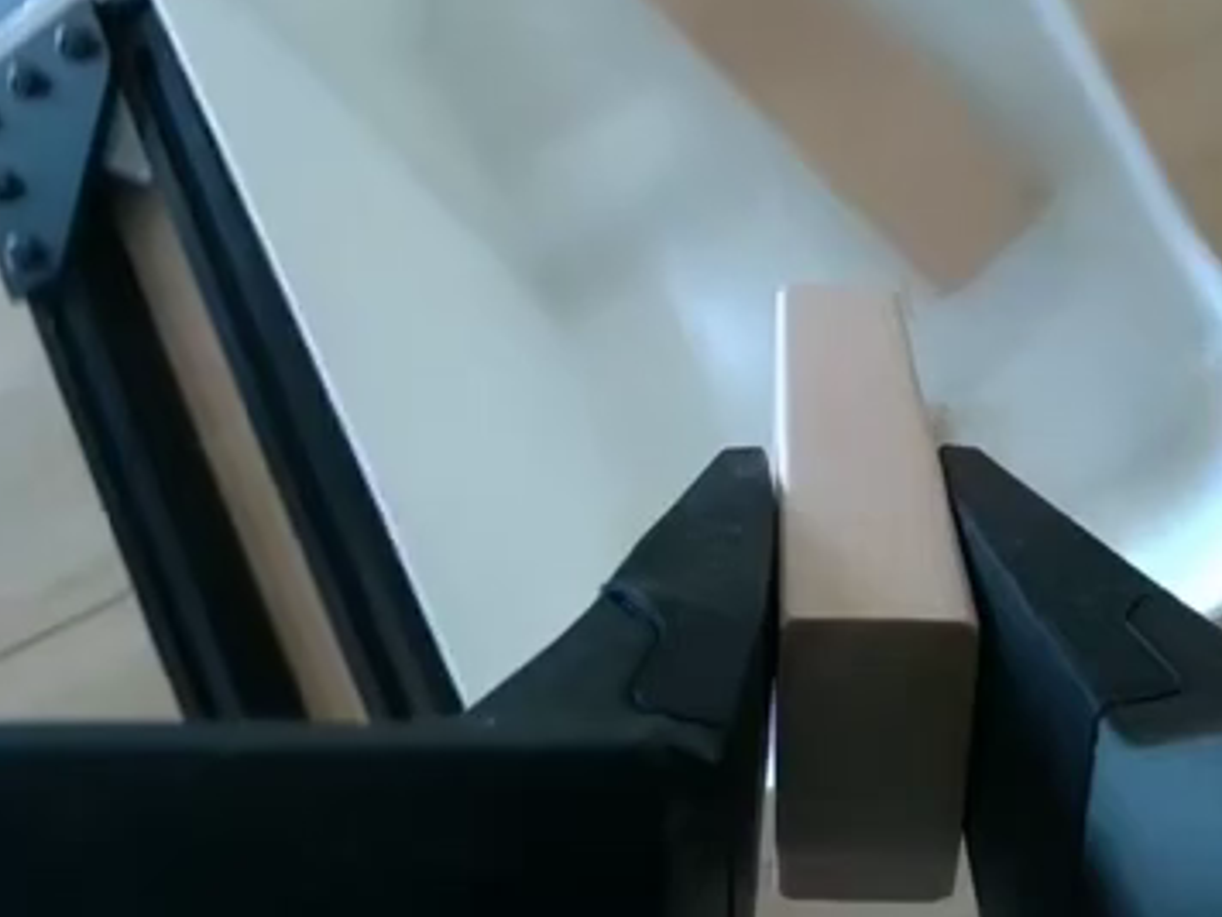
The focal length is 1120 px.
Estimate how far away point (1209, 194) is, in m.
0.221
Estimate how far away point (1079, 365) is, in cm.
22.7
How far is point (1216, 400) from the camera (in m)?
0.219
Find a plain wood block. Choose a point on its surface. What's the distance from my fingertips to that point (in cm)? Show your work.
Where the fingertips would meet: at (851, 511), depth ≈ 11.0 cm
Plain wood block: at (852, 94), depth ≈ 23.7 cm
Forward = object depth − fingertip depth = 23.7 − 11.0 = 12.7 cm
Right of the fingertips ≈ 1.2 cm
Down from the fingertips ≈ -6.6 cm
Straight-line distance = √(forward² + right² + down²) = √(12.7² + 1.2² + (-6.6)²) = 14.4 cm
